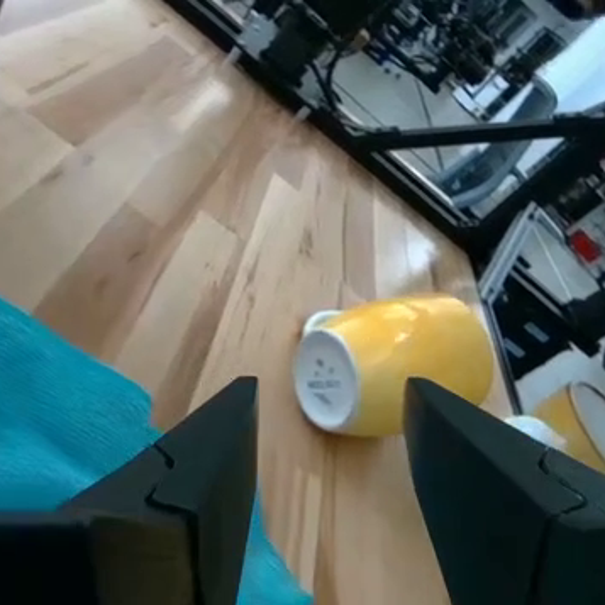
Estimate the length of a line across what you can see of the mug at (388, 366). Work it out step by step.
True size ≈ 12.8 cm
Edges: (296, 385), (490, 346)
Size in pixels = √((490 − 296)² + (385 − 346)²) = 198 px
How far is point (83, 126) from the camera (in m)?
0.385
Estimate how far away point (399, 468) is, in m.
0.380
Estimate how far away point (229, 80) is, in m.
0.627
